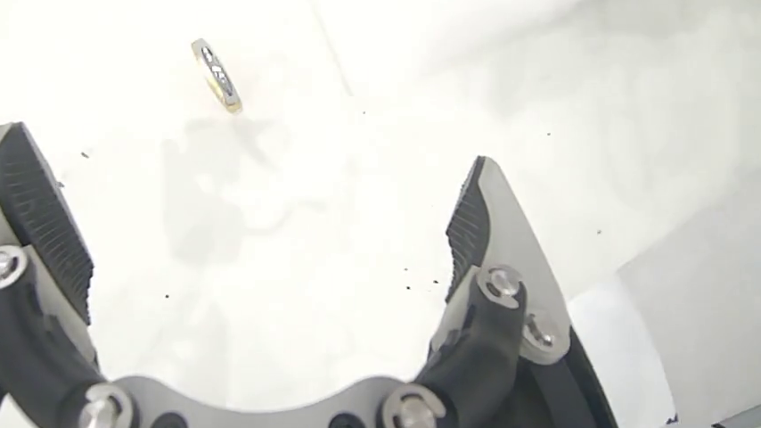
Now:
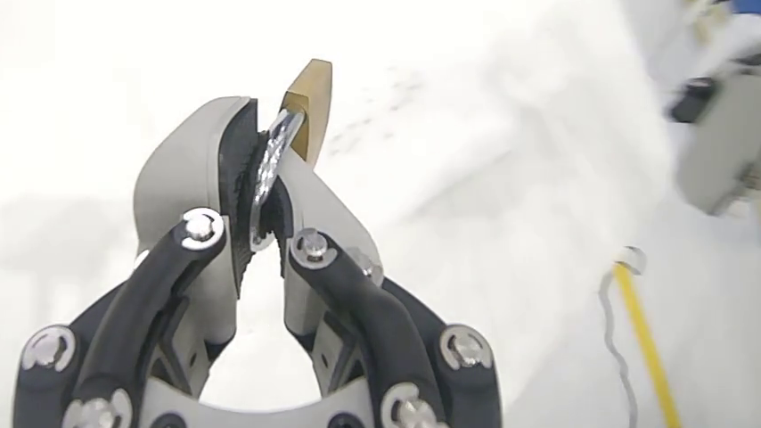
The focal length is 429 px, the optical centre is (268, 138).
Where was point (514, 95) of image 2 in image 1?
out of view
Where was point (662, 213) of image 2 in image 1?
out of view
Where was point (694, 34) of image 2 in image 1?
out of view
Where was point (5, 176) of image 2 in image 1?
out of view
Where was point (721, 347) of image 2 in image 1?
out of view
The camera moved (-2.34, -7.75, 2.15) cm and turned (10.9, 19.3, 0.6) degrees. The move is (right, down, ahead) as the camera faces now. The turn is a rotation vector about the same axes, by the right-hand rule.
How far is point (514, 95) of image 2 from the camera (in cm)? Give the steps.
In image 1: out of view, so can't triangulate
Depth by eye ≈ 38.9 cm
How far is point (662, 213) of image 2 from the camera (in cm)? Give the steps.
In image 1: out of view, so can't triangulate
Depth by eye ≈ 160.9 cm
